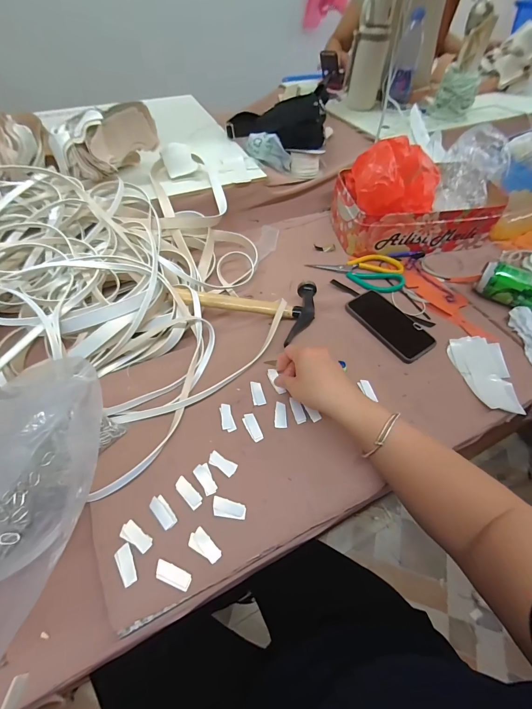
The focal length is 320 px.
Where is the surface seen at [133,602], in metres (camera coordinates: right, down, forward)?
(-0.131, 0.245, 0.320)

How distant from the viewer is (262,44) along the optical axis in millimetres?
1712

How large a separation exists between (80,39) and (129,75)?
0.191 meters

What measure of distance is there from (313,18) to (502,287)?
199.5 centimetres

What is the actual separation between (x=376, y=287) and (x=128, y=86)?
1.532 m

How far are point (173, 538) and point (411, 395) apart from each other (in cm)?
37.6

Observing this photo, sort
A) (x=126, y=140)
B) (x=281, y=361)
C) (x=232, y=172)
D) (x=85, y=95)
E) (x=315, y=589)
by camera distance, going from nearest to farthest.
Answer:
(x=281, y=361) < (x=315, y=589) < (x=126, y=140) < (x=232, y=172) < (x=85, y=95)

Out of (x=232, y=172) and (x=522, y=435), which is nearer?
(x=232, y=172)

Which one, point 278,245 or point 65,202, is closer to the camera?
point 65,202

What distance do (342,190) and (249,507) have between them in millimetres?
621

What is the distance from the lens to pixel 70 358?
17.14 inches

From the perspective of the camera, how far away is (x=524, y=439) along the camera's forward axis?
1.109 m

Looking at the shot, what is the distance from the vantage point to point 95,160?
1.869ft

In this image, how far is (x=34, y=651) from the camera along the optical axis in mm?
315

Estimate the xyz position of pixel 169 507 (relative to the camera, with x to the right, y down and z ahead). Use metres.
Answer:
(-0.110, 0.175, 0.369)

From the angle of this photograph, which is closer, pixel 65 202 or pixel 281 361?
pixel 281 361

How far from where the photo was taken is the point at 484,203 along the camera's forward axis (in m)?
0.664

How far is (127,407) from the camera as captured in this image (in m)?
0.443

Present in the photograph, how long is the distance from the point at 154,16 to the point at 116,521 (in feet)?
6.164

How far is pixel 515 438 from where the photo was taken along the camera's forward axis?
112.5cm

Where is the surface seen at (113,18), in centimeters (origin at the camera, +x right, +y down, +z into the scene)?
(-59.3, -131.1, 125.8)

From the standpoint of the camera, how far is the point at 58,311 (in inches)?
17.22

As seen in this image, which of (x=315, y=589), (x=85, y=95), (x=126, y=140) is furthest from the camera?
(x=85, y=95)
